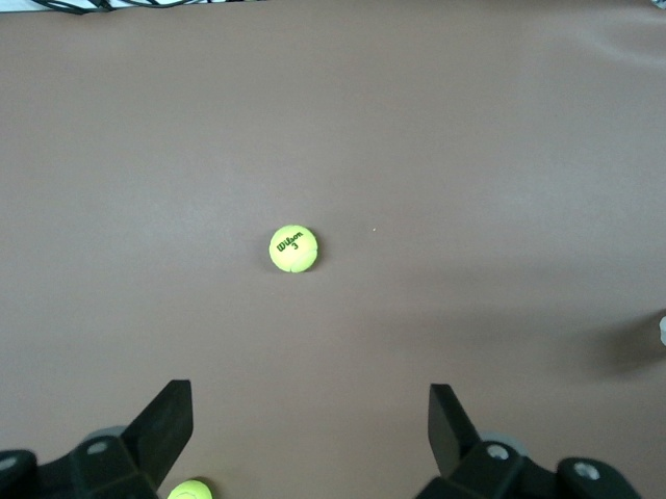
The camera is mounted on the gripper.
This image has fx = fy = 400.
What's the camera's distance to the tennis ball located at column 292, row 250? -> The image puts the tennis ball located at column 292, row 250 at a depth of 0.556 m.
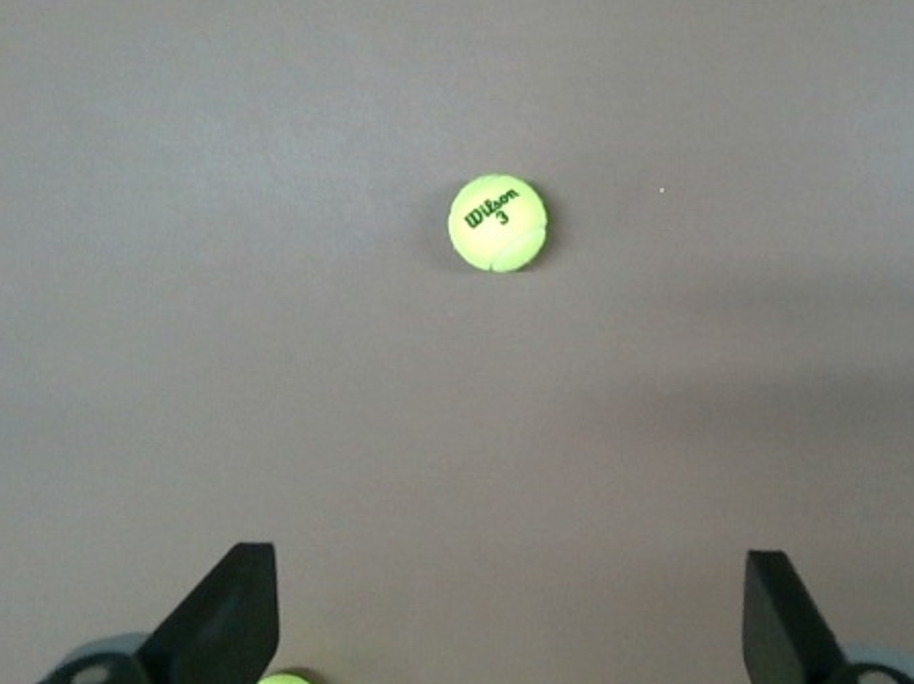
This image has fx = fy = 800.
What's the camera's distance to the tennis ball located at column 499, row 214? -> The image puts the tennis ball located at column 499, row 214 at a depth of 0.536 m.
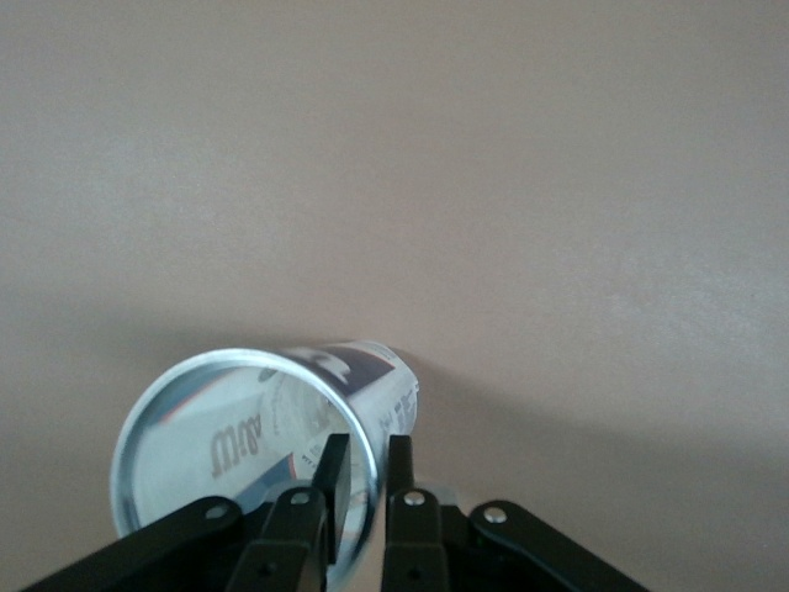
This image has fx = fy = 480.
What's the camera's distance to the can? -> The image puts the can at a depth of 0.208 m.
